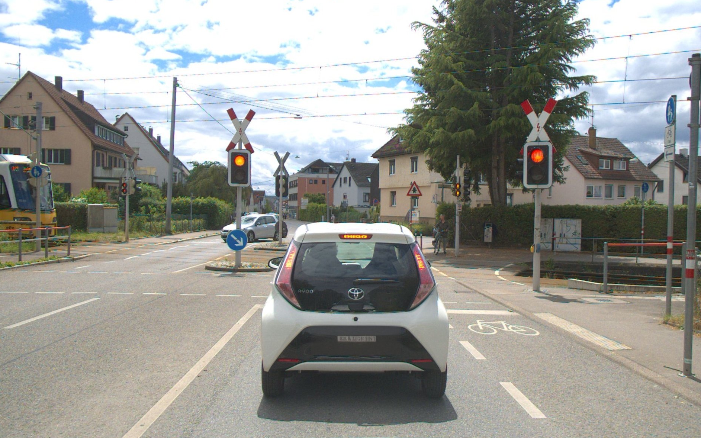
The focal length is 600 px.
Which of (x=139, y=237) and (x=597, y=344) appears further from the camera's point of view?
(x=139, y=237)

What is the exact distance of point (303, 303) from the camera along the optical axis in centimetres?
494

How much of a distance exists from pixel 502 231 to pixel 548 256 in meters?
3.49

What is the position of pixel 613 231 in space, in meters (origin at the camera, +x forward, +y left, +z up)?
(25.81, -11.35, -0.53)

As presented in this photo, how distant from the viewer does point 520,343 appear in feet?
25.2

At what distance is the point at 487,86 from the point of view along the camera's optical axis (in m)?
27.7

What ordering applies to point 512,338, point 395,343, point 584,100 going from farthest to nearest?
point 584,100 > point 512,338 > point 395,343

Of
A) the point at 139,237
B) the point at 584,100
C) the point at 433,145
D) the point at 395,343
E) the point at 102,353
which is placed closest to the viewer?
the point at 395,343

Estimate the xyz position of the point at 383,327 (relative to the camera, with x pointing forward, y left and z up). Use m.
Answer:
(4.79, -0.26, -0.82)

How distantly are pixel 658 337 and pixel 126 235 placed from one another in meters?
29.9

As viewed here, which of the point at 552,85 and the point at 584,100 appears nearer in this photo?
the point at 584,100

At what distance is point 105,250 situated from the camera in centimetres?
2470

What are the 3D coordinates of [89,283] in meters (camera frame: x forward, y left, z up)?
(13.48, 5.83, -1.37)

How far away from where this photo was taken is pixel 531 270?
71.1 ft

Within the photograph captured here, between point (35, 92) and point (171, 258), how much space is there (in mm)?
39786

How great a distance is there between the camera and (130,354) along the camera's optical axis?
669 centimetres

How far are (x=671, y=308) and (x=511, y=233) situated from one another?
671 inches

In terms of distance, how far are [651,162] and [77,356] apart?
7611cm

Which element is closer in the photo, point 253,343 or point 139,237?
point 253,343

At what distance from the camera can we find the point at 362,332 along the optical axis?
16.2ft

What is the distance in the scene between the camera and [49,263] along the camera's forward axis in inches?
732

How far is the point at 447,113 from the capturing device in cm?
2736

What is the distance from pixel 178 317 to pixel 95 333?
1.45m
